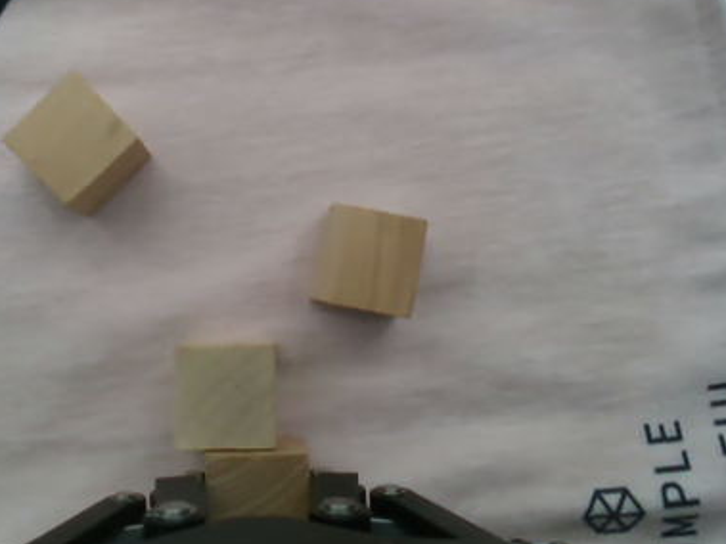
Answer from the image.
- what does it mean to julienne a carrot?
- Cut it into thin matchstick strips
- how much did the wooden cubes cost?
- I can't tell their price from a photo.
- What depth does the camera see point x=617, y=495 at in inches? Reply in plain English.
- Depth: 11.3 inches.
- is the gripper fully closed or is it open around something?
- Open, around a wooden block
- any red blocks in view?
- No
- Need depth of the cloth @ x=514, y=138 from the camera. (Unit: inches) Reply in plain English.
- That's 11.5 inches.
